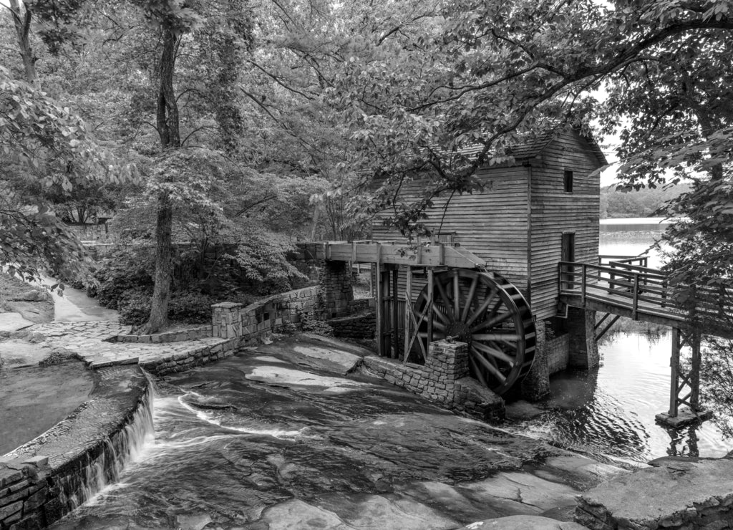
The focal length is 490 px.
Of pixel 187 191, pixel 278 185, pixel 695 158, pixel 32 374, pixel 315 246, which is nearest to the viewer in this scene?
pixel 695 158

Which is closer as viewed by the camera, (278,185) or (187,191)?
(187,191)

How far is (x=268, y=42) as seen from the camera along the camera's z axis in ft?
51.8

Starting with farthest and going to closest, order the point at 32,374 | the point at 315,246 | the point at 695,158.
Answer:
the point at 315,246 → the point at 32,374 → the point at 695,158

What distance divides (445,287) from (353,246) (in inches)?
127

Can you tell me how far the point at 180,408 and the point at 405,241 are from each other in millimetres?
8806

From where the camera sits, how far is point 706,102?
789 cm

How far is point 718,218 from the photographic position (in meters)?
5.04

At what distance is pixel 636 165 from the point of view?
5.60m

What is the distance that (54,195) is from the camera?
2008 centimetres

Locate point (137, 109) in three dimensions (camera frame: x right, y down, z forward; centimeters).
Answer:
(-575, -390, 1217)

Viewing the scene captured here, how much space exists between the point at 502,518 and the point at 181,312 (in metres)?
11.0

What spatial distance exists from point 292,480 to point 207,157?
7731mm

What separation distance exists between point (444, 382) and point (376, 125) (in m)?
6.84

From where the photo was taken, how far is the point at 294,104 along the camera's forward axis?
17625 mm

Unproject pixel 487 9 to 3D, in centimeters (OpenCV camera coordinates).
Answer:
(171, -359, 684)

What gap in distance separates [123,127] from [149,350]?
5.73m

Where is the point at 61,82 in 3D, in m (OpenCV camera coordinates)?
(-9.03, -5.43, 14.41)

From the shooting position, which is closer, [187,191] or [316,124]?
[187,191]

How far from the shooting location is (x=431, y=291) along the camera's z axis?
44.4 feet

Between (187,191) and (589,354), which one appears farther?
(589,354)

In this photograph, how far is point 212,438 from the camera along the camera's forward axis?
7566 mm

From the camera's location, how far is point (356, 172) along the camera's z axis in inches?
337
